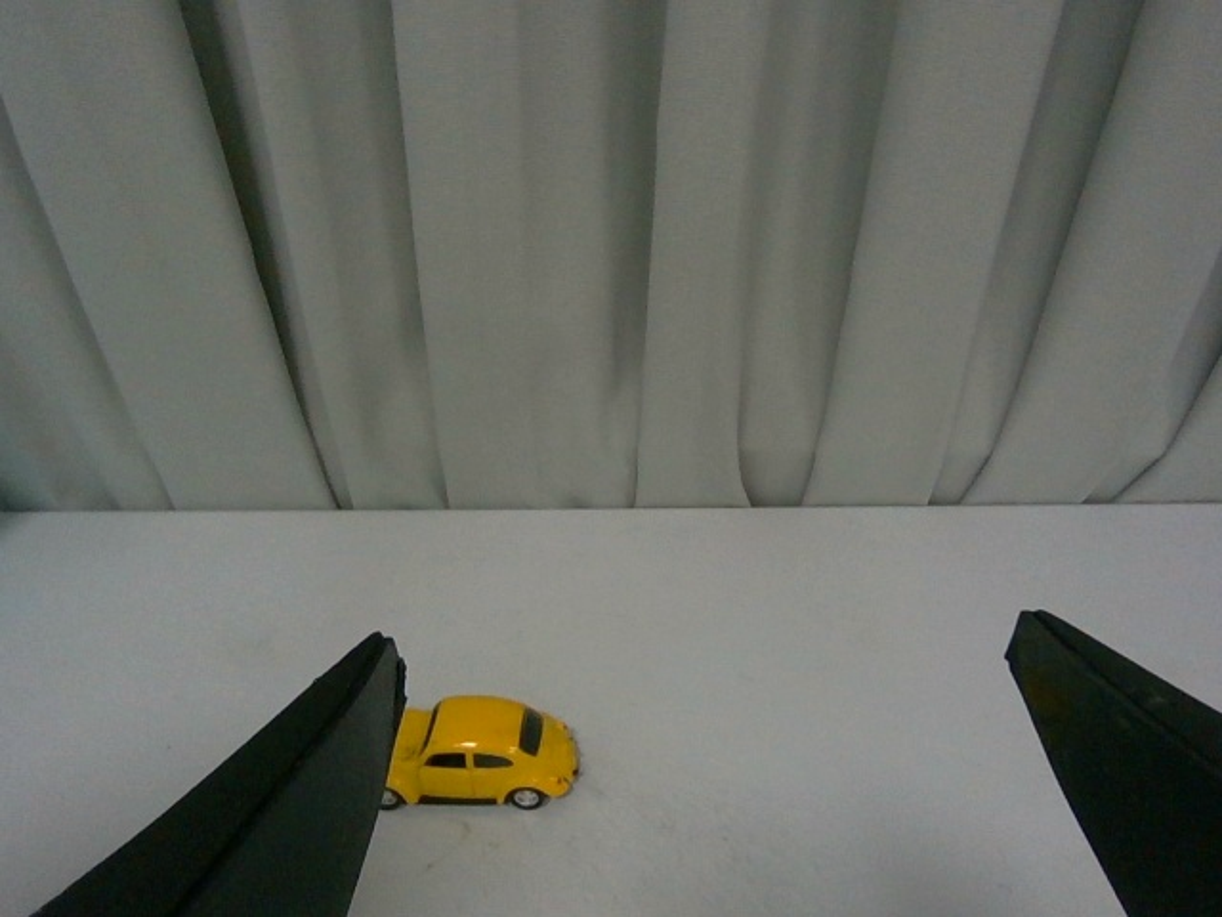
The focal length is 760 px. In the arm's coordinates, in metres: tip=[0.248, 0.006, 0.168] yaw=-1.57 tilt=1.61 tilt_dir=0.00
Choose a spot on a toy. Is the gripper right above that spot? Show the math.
Toy: pixel (480, 751)
Going straight down, the gripper lands: below the picture
Offset right in the picture ≈ -0.074 m
Offset up in the picture ≈ 0.176 m
Picture right, in the arm's axes = (cos(yaw), sin(yaw)) = (cos(-1.57), sin(-1.57)) = (0.001, -1.000)
Picture up, in the arm's axes = (-sin(yaw), cos(yaw)) = (1.000, 0.001)
Move = offset right × picture right + offset up × picture up = -0.074 × (0.001, -1.000) + 0.176 × (1.000, 0.001) = (0.176, 0.074) m
Target = tip + move = (0.248, 0.006) + (0.176, 0.074) = (0.424, 0.080) m
Length of the move = √(0.176² + 0.074²) = 0.191 m
Lined up (within 0.02 m)? 0.191 ≥ 0.02, so no
